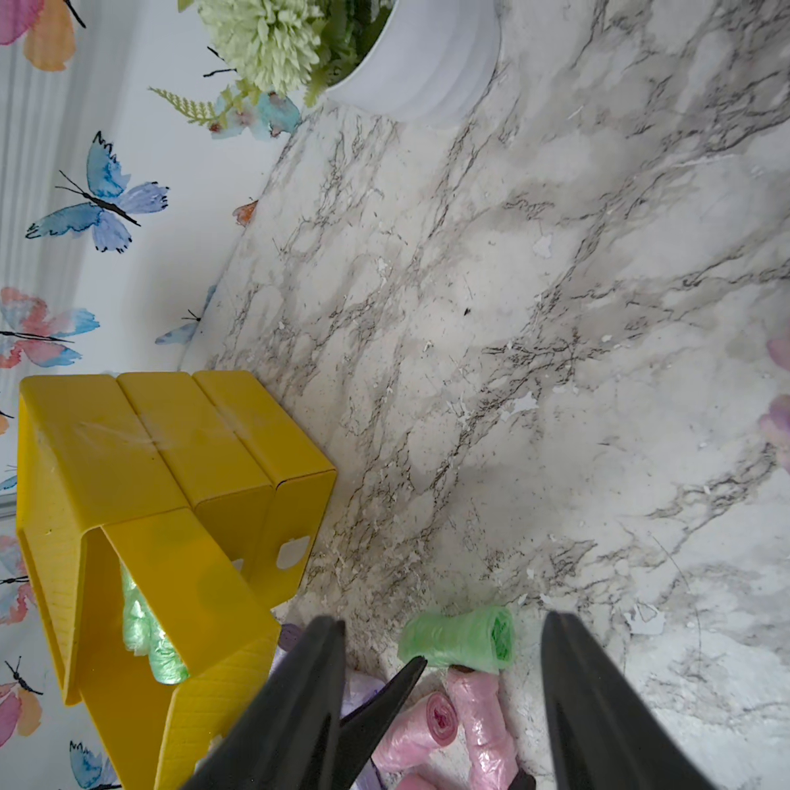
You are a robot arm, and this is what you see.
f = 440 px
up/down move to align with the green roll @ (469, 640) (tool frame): Down by 0.22 m
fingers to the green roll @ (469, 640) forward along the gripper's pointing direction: 0.16 m
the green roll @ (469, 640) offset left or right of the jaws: Right by 0.03 m
